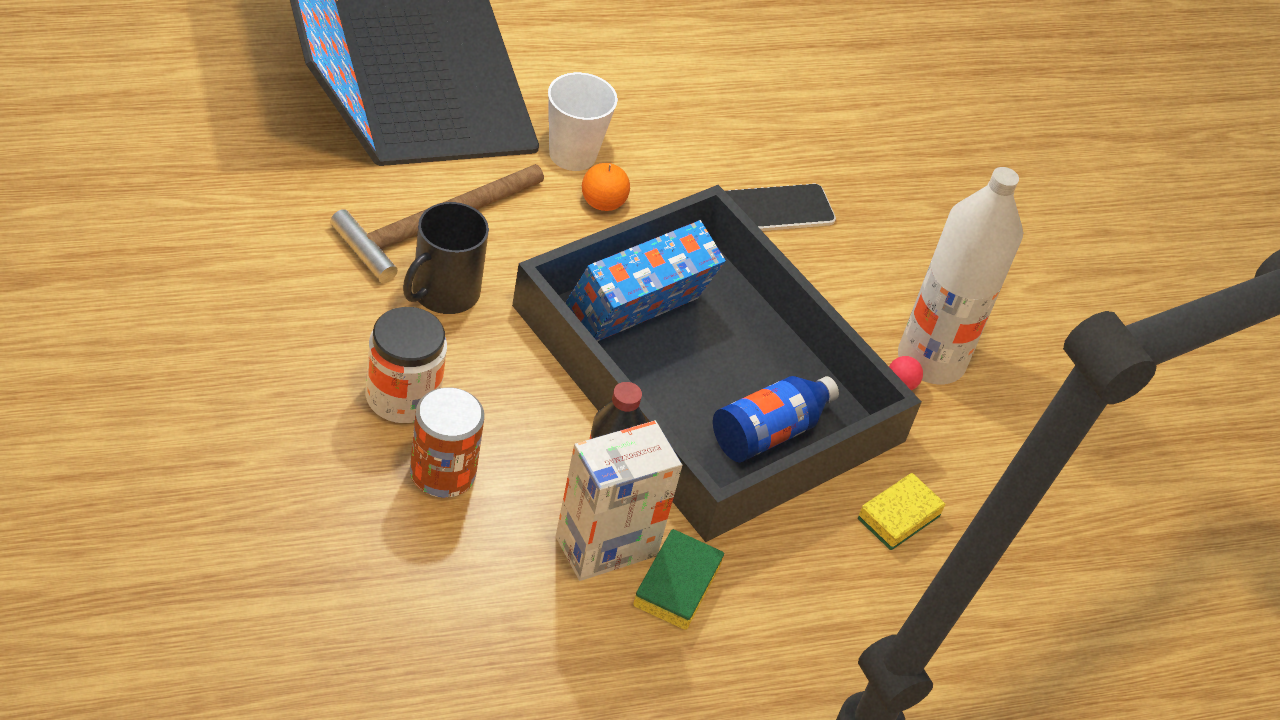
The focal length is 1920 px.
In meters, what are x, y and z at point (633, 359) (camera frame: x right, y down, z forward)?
(-0.008, -0.001, 2.301)

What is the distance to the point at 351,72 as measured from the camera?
2.511 m

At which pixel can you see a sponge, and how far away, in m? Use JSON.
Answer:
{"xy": [901, 511], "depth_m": 2.182}

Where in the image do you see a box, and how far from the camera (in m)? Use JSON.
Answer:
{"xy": [645, 280], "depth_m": 2.250}

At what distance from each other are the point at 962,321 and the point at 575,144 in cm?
55.1

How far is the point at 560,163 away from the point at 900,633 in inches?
34.92

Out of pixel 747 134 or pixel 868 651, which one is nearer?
pixel 868 651

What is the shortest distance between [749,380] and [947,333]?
0.242 m

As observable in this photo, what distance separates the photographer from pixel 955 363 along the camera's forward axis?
2328 mm

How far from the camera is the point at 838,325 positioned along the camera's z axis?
7.510ft

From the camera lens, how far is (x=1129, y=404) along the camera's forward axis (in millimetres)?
2381

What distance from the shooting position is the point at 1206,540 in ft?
7.402

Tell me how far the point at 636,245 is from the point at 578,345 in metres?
0.207

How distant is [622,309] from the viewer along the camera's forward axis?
2.246 metres

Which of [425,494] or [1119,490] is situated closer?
[425,494]

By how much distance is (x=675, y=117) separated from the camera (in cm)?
260.1

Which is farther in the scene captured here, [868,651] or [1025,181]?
[1025,181]

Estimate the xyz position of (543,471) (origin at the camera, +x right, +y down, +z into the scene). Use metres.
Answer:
(-0.109, 0.126, 2.174)

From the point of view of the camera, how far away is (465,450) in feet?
6.791
